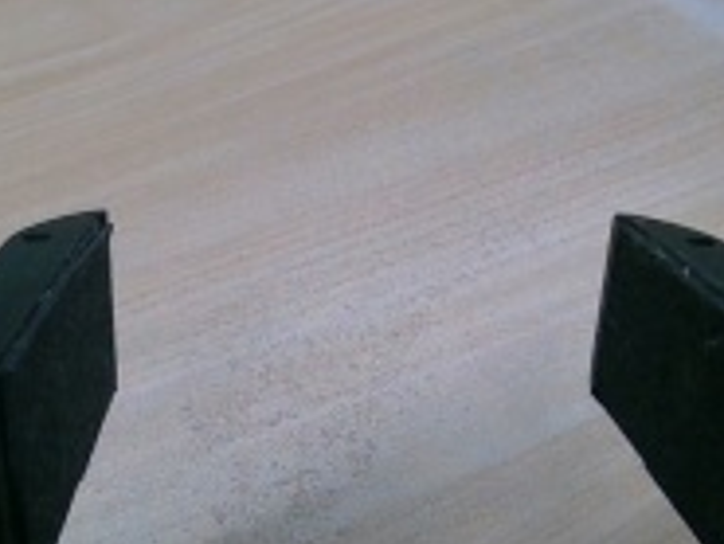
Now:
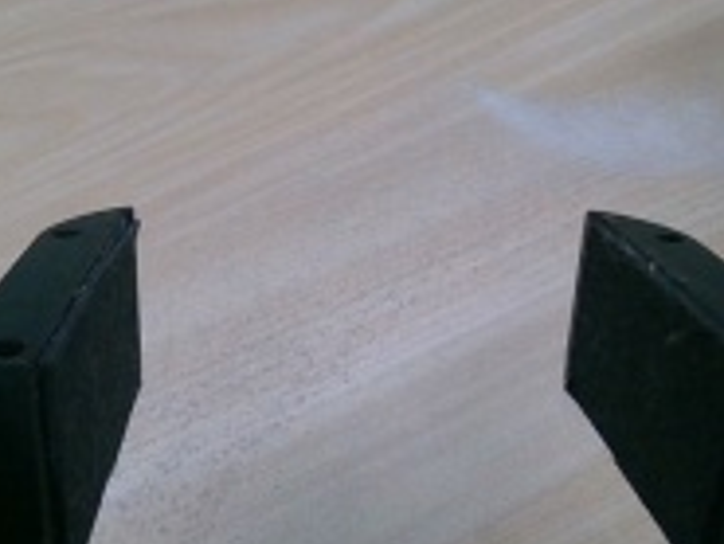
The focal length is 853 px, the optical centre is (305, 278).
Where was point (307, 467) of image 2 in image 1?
[494, 318]
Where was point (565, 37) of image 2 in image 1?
out of view
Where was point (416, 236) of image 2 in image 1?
[597, 113]
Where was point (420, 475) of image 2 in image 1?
hidden
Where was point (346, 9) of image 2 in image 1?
out of view
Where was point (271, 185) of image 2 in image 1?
[444, 61]
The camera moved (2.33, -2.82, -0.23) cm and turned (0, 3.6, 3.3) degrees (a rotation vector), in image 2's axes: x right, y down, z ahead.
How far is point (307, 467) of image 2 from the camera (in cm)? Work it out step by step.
Match in image 1: (494, 318)
Lens distortion: small
With the camera's turn undone = (494, 318) rotated by (0, -3.6, -3.3) degrees = (440, 308)
Disparity in y = 308 - 467 = -159 px
Pixels from centre = 308 - 278 = 30 px
Depth = (focal length * move down - pixels from centre * move ahead) / disparity = (853 * (-2.82) - 30 * (-0.23)) / (-159) = (-2405.46 - (-6.9)) / (-159) = -2398.56 / (-159) = 15.1 cm
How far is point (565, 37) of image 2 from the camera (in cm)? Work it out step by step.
Match in image 1: out of view, so can't triangulate
Depth ~ 21.7 cm
